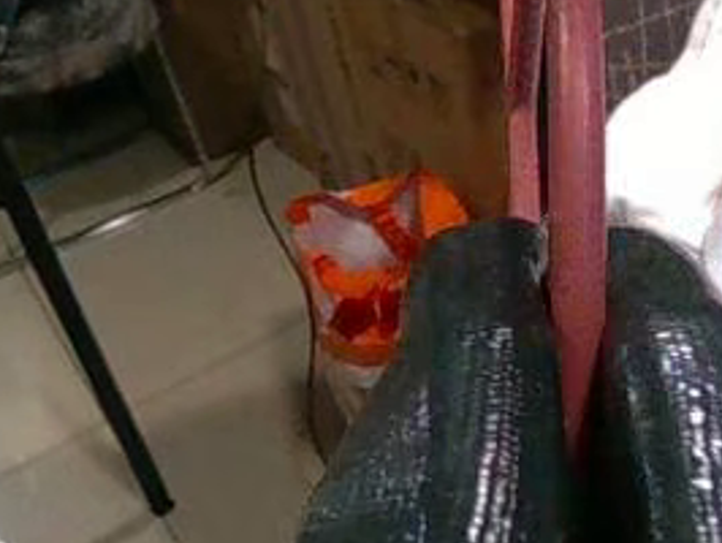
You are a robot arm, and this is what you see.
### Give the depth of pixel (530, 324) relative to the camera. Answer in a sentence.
Measured from the camera, pixel (530, 324) is 74 millimeters away.

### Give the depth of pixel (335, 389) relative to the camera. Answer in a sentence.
Measured from the camera, pixel (335, 389) is 1219 millimeters away.

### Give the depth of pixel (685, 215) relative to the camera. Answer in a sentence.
Measured from the camera, pixel (685, 215) is 274 millimeters away.

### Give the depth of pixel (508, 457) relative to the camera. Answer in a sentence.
Measured from the camera, pixel (508, 457) is 65 millimeters away.

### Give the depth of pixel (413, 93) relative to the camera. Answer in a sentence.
Measured from the camera, pixel (413, 93) is 1225 millimeters away.

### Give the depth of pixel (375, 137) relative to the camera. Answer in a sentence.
Measured from the camera, pixel (375, 137) is 1391 millimeters away.

